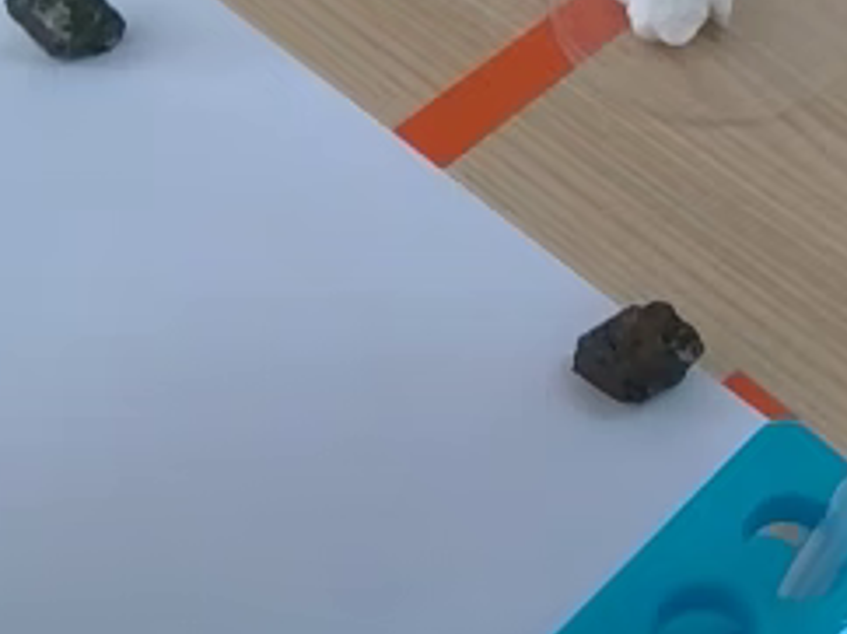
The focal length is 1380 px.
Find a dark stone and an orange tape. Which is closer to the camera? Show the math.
Dark stone: pixel (638, 355), depth ≈ 31.3 cm
Orange tape: pixel (526, 64), depth ≈ 39.0 cm
Depths: 31.3 < 39.0
Closer: dark stone
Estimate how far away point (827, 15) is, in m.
0.405
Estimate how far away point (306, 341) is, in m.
0.334
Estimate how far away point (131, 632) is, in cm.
29.0
